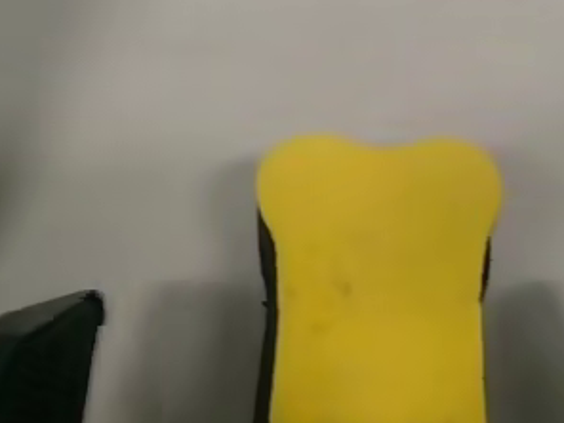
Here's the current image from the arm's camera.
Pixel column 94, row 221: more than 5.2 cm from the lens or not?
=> Yes.
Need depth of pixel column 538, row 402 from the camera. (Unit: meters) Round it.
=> 0.11 m.
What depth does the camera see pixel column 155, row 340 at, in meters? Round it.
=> 0.11 m.
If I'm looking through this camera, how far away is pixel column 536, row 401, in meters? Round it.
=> 0.11 m.
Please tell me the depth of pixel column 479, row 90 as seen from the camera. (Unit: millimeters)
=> 127 mm.
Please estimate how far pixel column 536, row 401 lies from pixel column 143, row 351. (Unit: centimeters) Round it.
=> 6 cm.
